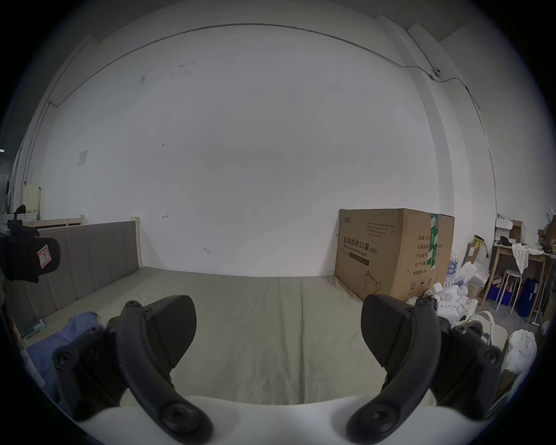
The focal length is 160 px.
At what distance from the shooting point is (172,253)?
3.306 ft

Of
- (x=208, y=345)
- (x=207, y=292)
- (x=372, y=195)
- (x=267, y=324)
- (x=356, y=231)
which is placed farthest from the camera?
(x=372, y=195)

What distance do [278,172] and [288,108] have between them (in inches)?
20.23

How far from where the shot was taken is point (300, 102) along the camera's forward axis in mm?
1030

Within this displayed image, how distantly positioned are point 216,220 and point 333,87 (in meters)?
1.44

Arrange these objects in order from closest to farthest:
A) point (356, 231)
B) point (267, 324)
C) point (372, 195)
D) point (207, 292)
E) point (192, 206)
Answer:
point (267, 324), point (207, 292), point (356, 231), point (192, 206), point (372, 195)

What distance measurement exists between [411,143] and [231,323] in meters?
1.98

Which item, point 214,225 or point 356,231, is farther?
point 214,225

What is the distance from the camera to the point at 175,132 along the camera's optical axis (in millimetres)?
952

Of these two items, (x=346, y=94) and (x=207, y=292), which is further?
(x=346, y=94)

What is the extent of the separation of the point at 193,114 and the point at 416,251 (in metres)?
1.61

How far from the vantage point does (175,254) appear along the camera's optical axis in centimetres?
101.1

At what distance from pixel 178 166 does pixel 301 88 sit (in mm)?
1112

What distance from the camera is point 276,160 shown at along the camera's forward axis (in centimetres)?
104.8

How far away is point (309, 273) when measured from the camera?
1125 mm

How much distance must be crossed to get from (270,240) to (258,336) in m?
0.66

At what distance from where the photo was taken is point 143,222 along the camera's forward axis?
0.97 meters

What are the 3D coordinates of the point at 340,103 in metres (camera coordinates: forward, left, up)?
(1.055, -0.518, 0.981)

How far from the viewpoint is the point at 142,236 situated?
96.8cm

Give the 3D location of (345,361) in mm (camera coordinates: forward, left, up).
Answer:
(355, -207, -421)

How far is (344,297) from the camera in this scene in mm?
789

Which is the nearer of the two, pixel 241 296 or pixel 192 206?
pixel 241 296

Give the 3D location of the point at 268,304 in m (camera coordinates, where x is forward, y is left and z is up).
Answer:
(0.720, 0.043, -0.388)
